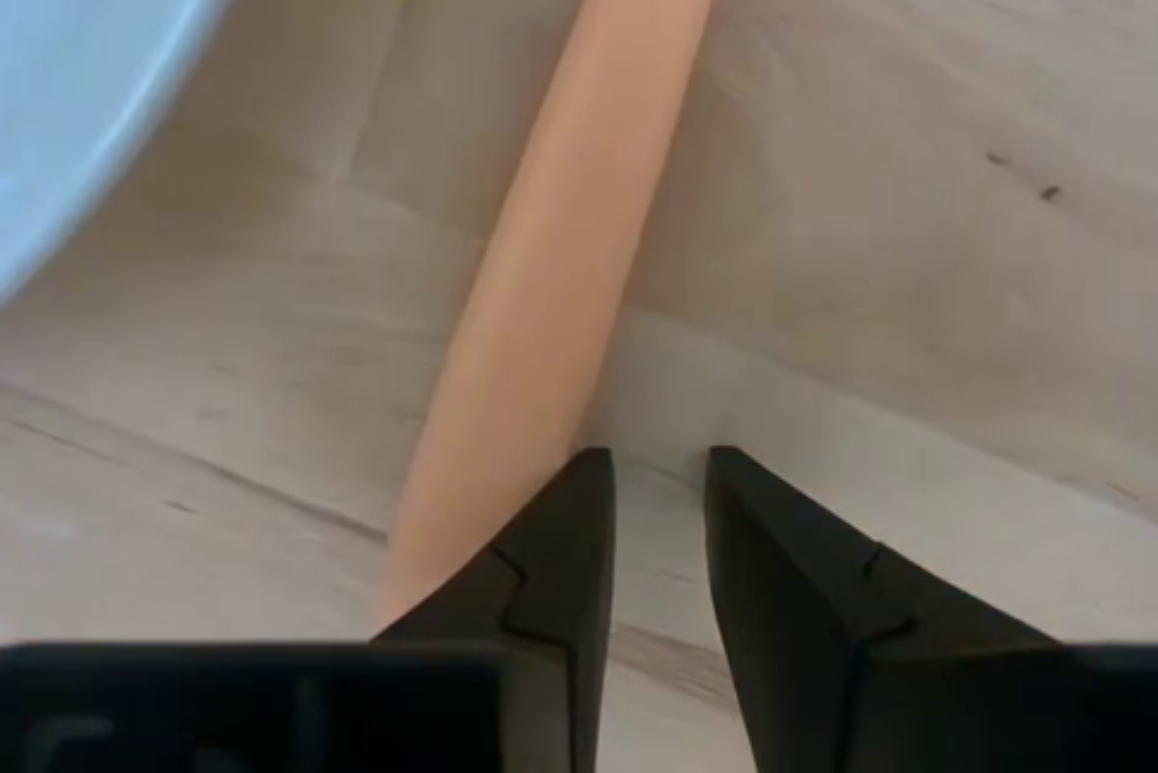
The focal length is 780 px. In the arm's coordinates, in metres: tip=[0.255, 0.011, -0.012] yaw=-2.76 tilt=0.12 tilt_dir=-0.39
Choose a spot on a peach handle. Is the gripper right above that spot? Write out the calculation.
Peach handle: at (550, 220)
Spot straight below the gripper: (666, 477)
Offset right in the image ≈ -0.015 m
Offset up in the image ≈ 0.036 m
Image right, in the arm's axes = (cos(yaw), sin(yaw)) = (cos(-2.76), sin(-2.76)) = (-0.928, -0.372)
Image up, in the arm's axes = (-sin(yaw), cos(yaw)) = (0.372, -0.928)
Move = offset right × image right + offset up × image up = -0.015 × (-0.928, -0.372) + 0.036 × (0.372, -0.928) = (0.027, -0.028) m
Target = tip + move = (0.255, 0.011) + (0.027, -0.028) = (0.282, -0.017) m
Length of the move = √(0.027² + (-0.028)²) = 0.039 m
Lined up (within 0.02 m)? 0.039 ≥ 0.02, so no
